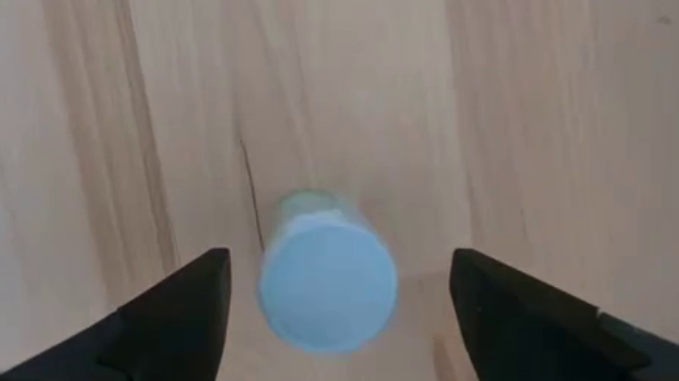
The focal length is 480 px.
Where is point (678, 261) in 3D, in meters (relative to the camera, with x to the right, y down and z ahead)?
(0.115, 0.024, 0.172)

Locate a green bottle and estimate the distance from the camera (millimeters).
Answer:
(326, 273), 92 millimeters

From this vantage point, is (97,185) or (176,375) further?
(97,185)

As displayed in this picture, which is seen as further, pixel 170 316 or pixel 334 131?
pixel 334 131

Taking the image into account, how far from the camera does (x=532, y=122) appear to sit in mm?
159

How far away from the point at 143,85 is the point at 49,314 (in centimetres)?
7.8

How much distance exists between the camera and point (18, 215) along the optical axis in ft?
0.462

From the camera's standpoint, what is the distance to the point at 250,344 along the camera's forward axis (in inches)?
6.12

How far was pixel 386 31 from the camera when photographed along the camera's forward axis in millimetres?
149

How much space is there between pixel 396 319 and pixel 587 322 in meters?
0.093

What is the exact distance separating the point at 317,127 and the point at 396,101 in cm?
2.6

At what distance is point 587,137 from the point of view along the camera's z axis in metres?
0.162

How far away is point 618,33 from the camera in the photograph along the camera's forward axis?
159 mm

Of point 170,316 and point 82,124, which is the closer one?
point 170,316

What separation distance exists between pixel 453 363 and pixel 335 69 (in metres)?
0.104

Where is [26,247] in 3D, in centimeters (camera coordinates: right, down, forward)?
(-9.7, 1.8, 14.2)

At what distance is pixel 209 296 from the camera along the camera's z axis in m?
0.085

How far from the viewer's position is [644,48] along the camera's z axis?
16.1 centimetres
